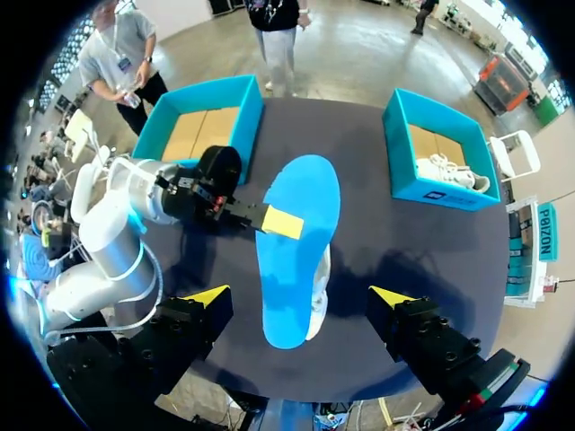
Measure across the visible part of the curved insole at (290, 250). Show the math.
True size ≈ 7.4 cm
Edge pixels: (256, 242), (320, 257)
Apparent size = √((320 - 256)² + (257 - 242)²) = 66 px
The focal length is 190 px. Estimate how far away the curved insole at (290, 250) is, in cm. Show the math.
Depth = focal length · true size / apparent size = 190 · 7.4 / 66 = 21.3 cm
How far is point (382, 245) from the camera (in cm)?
45.9
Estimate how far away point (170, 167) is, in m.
0.210
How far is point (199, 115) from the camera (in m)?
0.544
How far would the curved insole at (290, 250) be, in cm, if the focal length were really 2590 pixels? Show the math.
Depth = focal length · true size / apparent size = 2590 · 7.4 / 66 = 290.4 cm
